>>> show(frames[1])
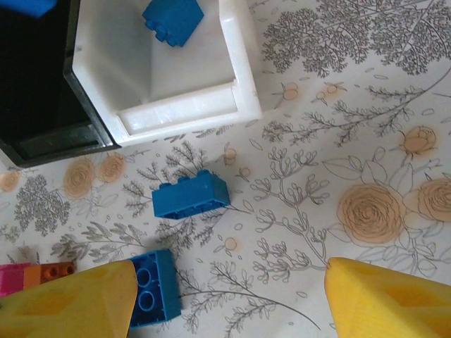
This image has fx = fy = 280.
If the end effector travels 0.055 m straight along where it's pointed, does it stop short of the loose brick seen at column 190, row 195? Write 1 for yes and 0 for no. 1
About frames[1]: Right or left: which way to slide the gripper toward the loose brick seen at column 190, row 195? Left
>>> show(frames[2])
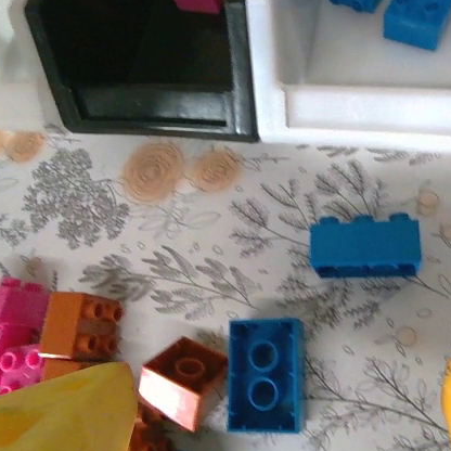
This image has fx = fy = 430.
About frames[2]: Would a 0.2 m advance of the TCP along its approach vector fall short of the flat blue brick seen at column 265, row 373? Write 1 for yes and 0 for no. 0
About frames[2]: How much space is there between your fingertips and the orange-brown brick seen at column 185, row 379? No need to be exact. 0.11 m
